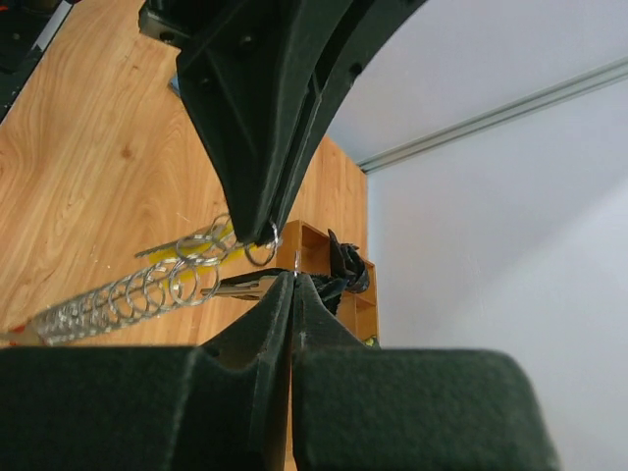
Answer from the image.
Input: Figure out whether the spot at pixel [520, 308] or the spot at pixel [441, 182] is nearer the camera.
Output: the spot at pixel [520, 308]
Input: What is the depth value of the spot at pixel [490, 127]?
Output: approx. 89.7 centimeters
Input: Give the depth of the spot at pixel [80, 85] relative to the camera.
Output: approx. 43.7 centimeters
Input: Relative to the spot at pixel [245, 63], how far back does the spot at pixel [571, 383] sit?
Output: approx. 45.1 centimeters
Input: How much distance separates the camera from the spot at pixel [147, 236]?
Output: approx. 45.8 centimeters
Input: Kindly provide the distance between the spot at pixel [147, 236] and the spot at pixel [520, 308].
Output: approx. 64.2 centimeters
